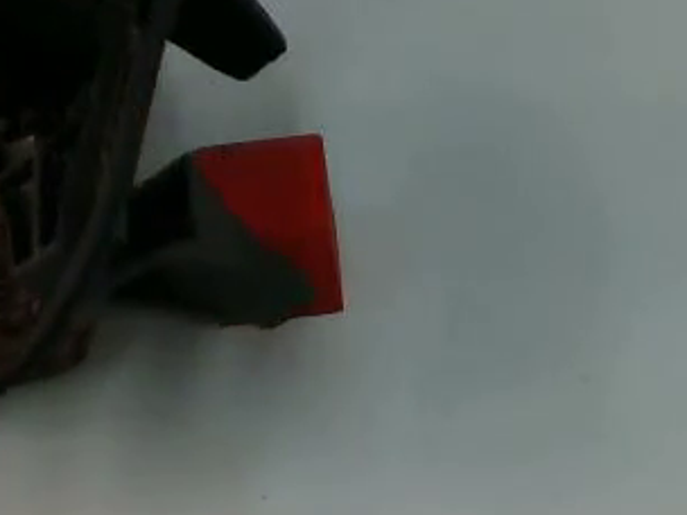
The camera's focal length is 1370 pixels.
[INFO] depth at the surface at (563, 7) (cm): 63.5
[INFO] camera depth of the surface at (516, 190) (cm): 55.6
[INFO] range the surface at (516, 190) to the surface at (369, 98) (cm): 8.7
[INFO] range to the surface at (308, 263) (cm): 49.8
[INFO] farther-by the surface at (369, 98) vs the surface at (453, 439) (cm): 13.1
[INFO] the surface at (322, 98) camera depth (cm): 60.8
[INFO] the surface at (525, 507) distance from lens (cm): 45.1
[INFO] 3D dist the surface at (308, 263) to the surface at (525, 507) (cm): 11.9
